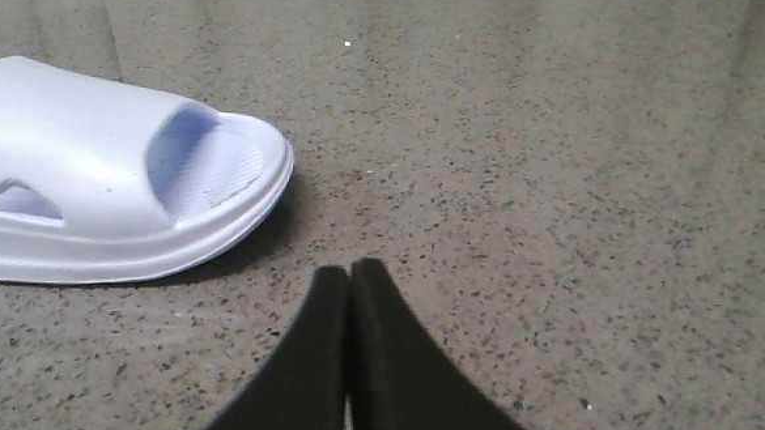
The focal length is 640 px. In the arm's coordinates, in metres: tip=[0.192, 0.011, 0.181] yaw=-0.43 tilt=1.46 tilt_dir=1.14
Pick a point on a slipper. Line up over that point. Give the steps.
Slipper: pixel (68, 177)
Spot straight below the gripper: below the picture
Error right in the picture ≈ -0.095 m
Error up in the picture ≈ 0.099 m
Picture right, in the arm's axes = (cos(yaw), sin(yaw)) = (cos(-0.43), sin(-0.43)) = (0.909, -0.417)
Picture up, in the arm's axes = (-sin(yaw), cos(yaw)) = (0.417, 0.909)
Move = error right × picture right + error up × picture up = -0.095 × (0.909, -0.417) + 0.099 × (0.417, 0.909) = (-0.045, 0.130) m
New position = tip + move = (0.192, 0.011) + (-0.045, 0.130) = (0.147, 0.141) m
Distance to move = √((-0.045)² + 0.130²) = 0.138 m
Lined up to begin with (within 0.02 m)? 0.138 ≥ 0.02, so no
